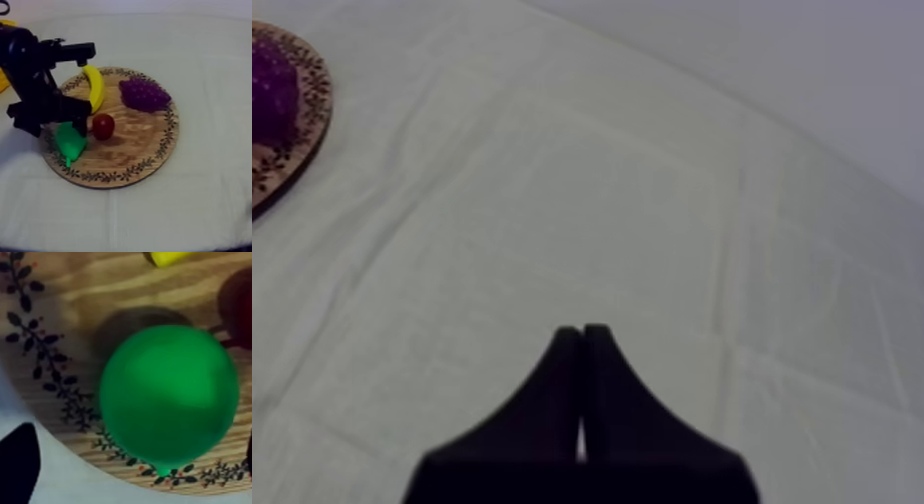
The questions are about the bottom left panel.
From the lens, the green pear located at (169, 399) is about 142 mm away.
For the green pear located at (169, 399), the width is 70 mm.
